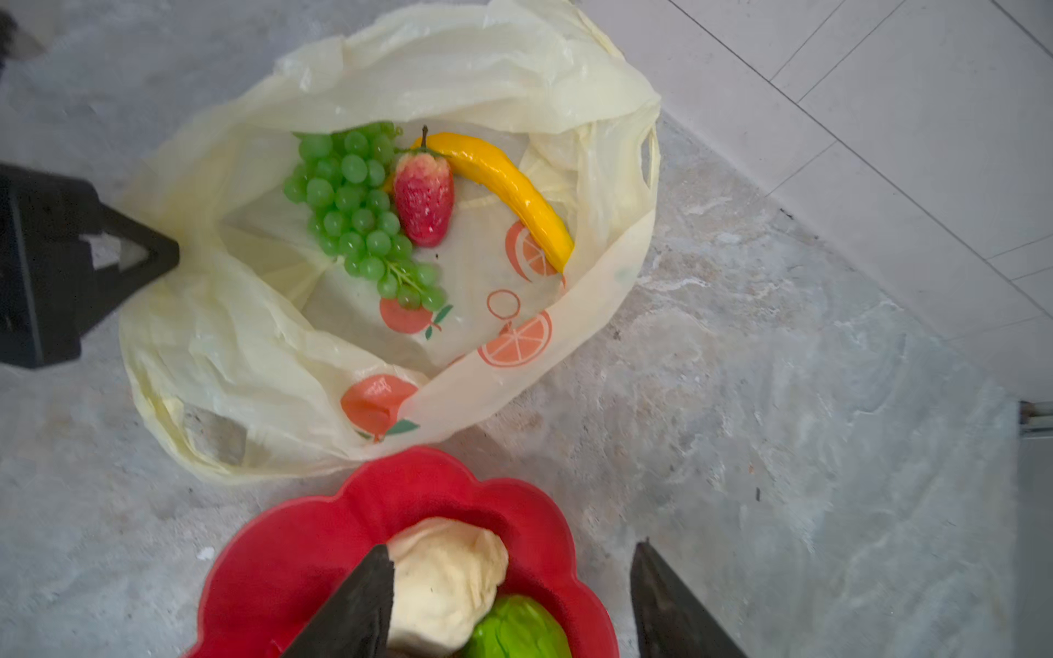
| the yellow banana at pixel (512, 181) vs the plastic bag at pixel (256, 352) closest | The plastic bag |
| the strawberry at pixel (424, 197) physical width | 1.9 in |
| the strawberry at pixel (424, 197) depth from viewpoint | 11.9 in |
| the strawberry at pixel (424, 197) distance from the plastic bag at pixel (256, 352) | 6.6 in |
